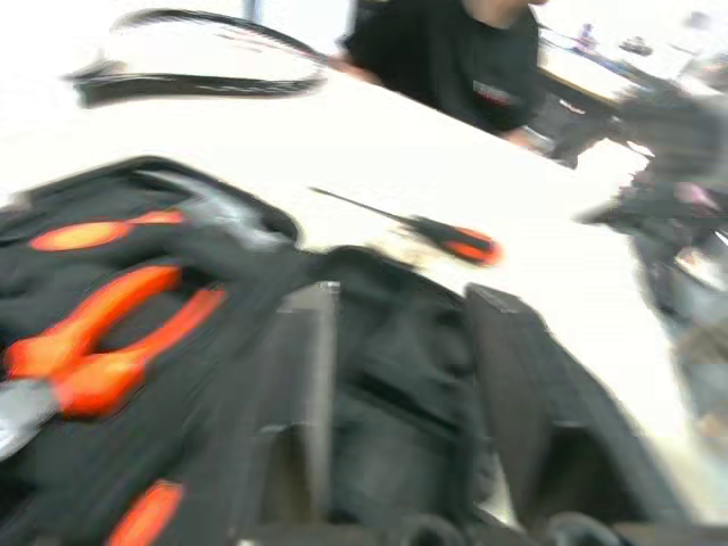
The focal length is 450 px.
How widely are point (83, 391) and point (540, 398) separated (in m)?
0.169

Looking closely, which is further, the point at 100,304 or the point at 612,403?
the point at 100,304

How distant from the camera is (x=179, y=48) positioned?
0.590 metres

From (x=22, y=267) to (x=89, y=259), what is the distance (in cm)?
2.7

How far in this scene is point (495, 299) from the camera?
0.092m

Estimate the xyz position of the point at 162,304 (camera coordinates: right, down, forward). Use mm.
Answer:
(-101, 15, 225)

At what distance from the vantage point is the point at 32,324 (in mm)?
189

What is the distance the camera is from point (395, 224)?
373mm

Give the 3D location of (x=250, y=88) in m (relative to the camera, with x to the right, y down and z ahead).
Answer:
(-0.128, -0.214, 0.511)

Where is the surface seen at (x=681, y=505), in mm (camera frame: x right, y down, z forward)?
(45, 33, 63)

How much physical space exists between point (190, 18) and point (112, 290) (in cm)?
55.3

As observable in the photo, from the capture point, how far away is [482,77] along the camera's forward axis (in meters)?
0.920

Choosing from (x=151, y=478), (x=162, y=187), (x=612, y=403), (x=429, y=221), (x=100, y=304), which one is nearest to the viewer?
(x=612, y=403)

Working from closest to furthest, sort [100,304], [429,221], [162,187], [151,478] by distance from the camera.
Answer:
[151,478], [100,304], [162,187], [429,221]

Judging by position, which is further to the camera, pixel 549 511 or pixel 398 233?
pixel 398 233

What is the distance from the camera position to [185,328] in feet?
0.692

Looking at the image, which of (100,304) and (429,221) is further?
(429,221)

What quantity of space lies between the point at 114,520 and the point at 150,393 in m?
0.046

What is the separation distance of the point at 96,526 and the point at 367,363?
132mm

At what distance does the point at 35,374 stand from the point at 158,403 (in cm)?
4.7

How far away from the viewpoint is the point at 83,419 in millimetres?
164

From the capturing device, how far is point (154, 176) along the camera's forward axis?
0.959 ft

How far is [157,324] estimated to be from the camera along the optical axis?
0.696 feet
